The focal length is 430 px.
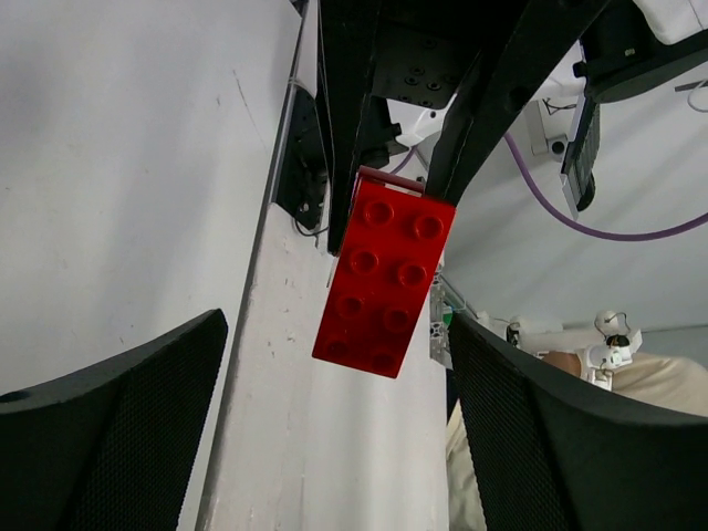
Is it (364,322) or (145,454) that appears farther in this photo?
(364,322)

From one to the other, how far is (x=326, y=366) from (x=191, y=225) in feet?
0.839

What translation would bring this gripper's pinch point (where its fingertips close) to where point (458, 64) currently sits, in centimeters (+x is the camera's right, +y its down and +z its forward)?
(4.7, -9.7, 1.7)

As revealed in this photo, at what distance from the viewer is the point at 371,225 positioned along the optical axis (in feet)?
0.444

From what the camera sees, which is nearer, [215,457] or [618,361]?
[215,457]

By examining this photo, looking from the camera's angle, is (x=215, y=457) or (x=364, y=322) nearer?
(x=364, y=322)

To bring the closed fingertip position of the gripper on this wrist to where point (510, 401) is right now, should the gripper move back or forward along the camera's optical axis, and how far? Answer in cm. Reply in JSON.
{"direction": "back", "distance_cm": 5.7}

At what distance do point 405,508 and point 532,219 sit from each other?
99.5 cm

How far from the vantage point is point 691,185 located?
1151mm

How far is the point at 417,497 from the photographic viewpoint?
0.720 meters

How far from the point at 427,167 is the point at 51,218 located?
2.811 ft

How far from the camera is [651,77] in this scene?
0.390 metres

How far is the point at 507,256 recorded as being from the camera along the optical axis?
5.126 ft

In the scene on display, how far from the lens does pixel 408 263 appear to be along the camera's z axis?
137 mm

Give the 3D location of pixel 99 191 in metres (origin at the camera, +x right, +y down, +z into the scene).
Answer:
(-0.196, -0.059, 0.331)

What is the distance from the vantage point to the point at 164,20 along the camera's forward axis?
0.417m

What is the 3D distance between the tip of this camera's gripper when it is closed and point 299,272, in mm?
386

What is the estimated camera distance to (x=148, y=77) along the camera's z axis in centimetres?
39.0

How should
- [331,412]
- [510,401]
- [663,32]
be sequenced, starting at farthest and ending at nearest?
1. [331,412]
2. [663,32]
3. [510,401]

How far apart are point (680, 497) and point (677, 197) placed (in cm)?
146.2

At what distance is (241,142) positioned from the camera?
0.487 m

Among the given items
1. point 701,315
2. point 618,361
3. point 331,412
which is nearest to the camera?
point 331,412

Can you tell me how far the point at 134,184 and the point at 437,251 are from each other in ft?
1.022

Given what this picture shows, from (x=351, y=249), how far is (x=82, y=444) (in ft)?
0.289

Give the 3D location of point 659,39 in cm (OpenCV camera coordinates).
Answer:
(26.0, -19.3, 36.2)

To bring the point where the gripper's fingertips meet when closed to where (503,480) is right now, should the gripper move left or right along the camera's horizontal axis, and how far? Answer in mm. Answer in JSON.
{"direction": "right", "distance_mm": 40}

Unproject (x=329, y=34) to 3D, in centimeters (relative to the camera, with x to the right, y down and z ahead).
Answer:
(-0.7, -7.1, 13.1)
